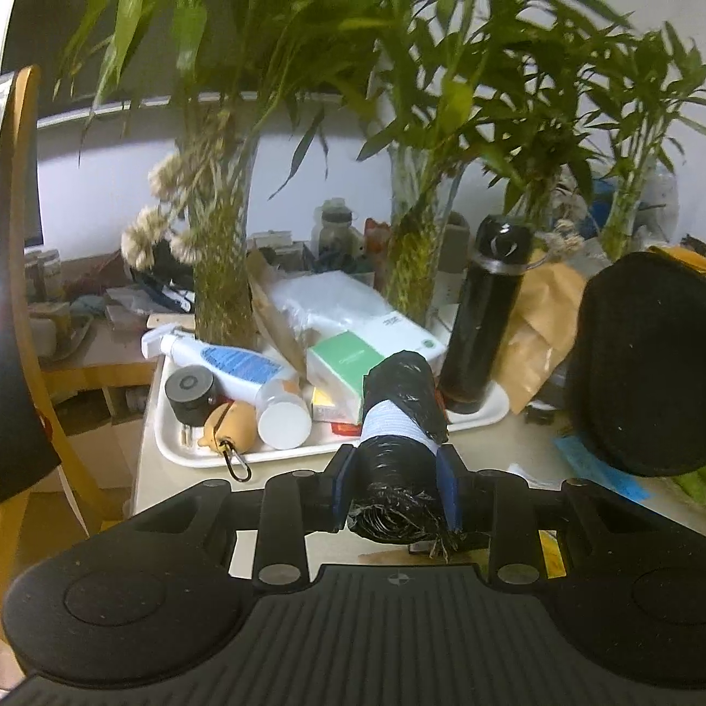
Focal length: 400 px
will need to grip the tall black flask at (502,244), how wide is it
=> 5.7cm.
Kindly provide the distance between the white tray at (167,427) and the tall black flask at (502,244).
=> 39.5cm.
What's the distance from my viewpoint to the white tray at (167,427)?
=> 36.8cm.
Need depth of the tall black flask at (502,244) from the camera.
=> 38.1cm.
